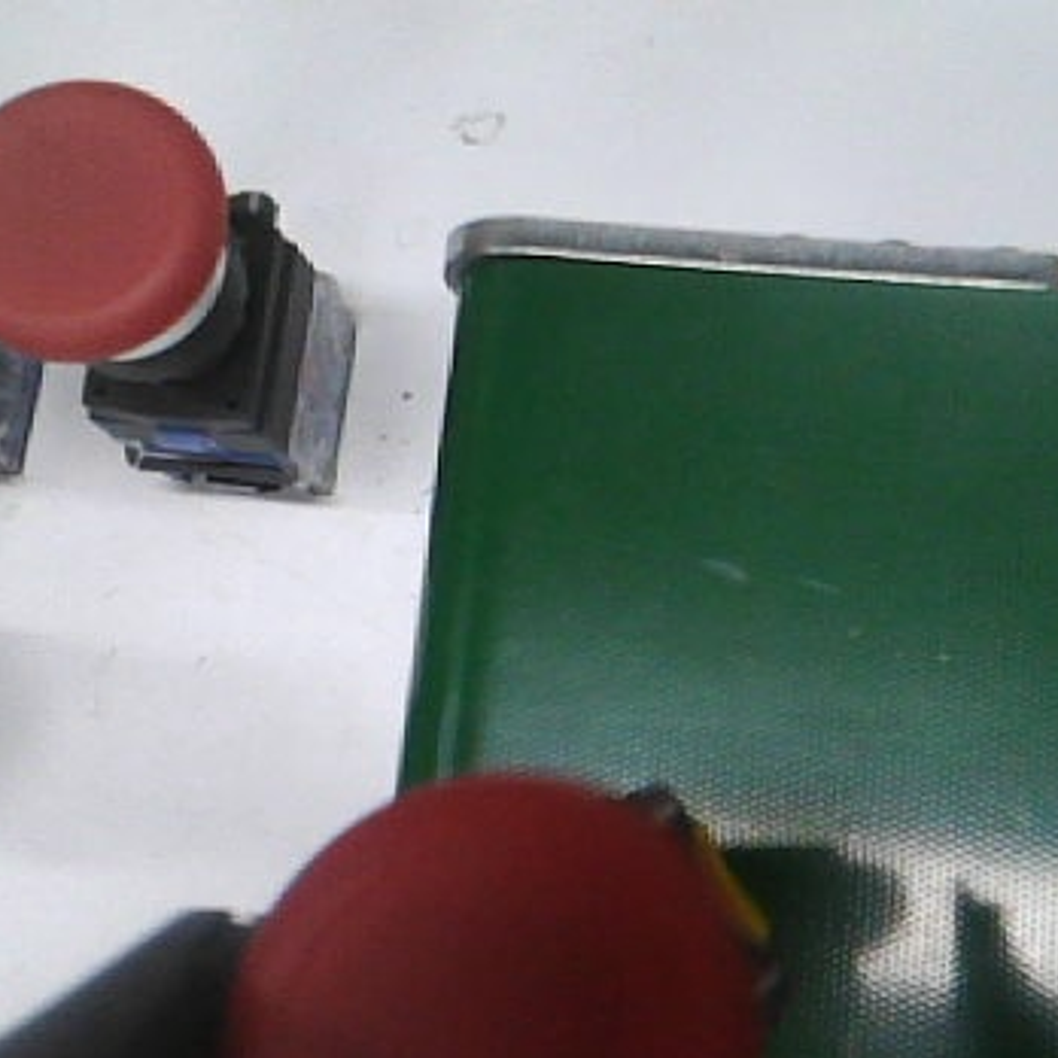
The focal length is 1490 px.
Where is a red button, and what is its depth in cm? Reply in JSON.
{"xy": [77, 211], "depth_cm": 19.6}
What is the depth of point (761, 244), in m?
0.192
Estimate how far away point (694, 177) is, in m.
0.272
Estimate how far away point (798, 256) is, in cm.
19.1
